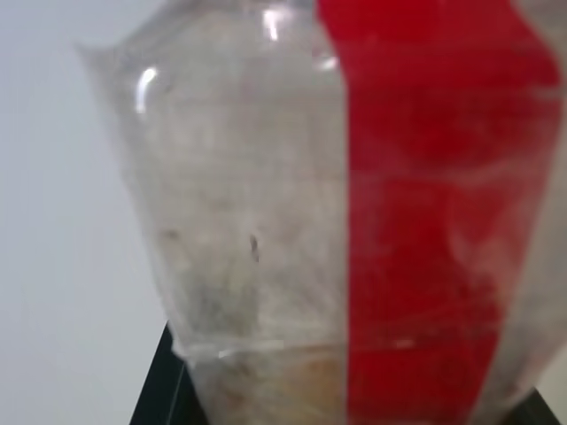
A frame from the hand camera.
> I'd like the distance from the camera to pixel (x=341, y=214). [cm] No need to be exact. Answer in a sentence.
From the viewpoint of this photo, pixel (x=341, y=214) is 19 cm away.
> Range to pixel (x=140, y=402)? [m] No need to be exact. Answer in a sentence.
Pixel (x=140, y=402) is at a depth of 0.06 m.
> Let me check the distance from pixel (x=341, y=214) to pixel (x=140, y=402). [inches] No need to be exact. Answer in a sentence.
The real-world distance between pixel (x=341, y=214) and pixel (x=140, y=402) is approximately 6 in.
